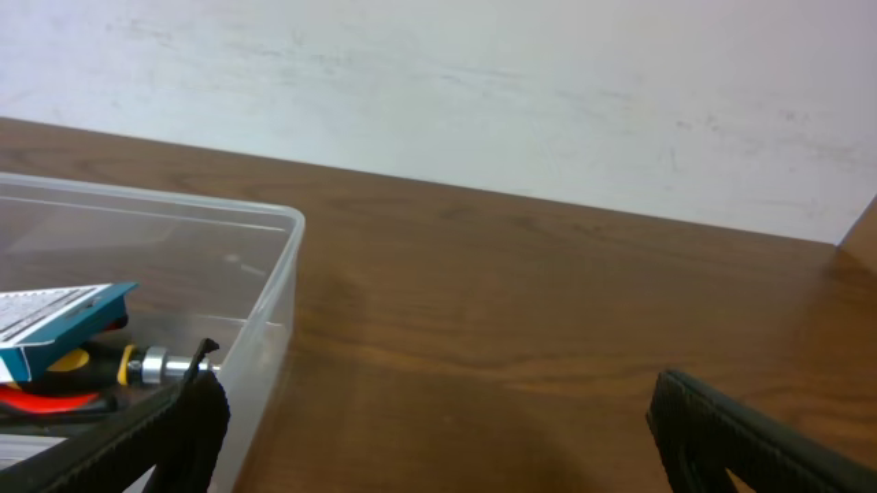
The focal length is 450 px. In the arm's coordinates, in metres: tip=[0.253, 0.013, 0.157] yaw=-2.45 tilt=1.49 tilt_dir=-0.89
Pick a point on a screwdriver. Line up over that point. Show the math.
Screwdriver: pixel (99, 367)
Spot straight below the gripper: below the image
Offset right in the image ≈ -0.183 m
Offset up in the image ≈ 0.122 m
Image right, in the arm's axes = (cos(yaw), sin(yaw)) = (cos(-2.45), sin(-2.45)) = (-0.770, -0.638)
Image up, in the arm's axes = (-sin(yaw), cos(yaw)) = (0.638, -0.770)
Move = offset right × image right + offset up × image up = -0.183 × (-0.770, -0.638) + 0.122 × (0.638, -0.770) = (0.219, 0.023) m
Goal = tip + move = (0.253, 0.013) + (0.219, 0.023) = (0.472, 0.036) m
Length of the move = √(0.219² + 0.023²) = 0.220 m
Lined up before moving (within 0.02 m)? 0.220 ≥ 0.02, so no
